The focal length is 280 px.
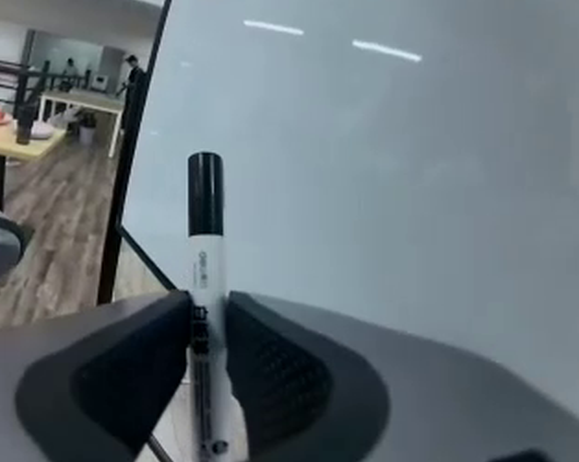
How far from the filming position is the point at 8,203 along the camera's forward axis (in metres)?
1.45

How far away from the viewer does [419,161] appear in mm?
228

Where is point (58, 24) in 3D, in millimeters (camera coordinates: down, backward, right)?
(-2754, -2241, -3091)

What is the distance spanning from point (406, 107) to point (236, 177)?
0.20m

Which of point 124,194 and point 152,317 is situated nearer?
point 152,317

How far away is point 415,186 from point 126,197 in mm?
491

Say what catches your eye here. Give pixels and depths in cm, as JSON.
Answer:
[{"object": "whiteboard marker", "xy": [205, 295], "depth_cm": 11.9}]

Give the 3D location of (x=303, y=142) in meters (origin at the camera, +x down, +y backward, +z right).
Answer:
(-0.088, -0.279, 0.016)

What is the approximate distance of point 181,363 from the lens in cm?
11.3

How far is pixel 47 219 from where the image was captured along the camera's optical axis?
1566 mm

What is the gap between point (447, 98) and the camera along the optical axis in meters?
0.21

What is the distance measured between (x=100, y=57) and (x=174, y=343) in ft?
15.17

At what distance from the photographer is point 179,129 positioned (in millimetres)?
378

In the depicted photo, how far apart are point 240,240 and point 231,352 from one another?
0.23 metres

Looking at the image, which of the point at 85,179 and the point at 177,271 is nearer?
the point at 177,271

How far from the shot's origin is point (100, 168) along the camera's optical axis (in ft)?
9.05

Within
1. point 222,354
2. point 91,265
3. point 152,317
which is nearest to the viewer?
point 152,317

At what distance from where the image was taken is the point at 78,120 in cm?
285.7
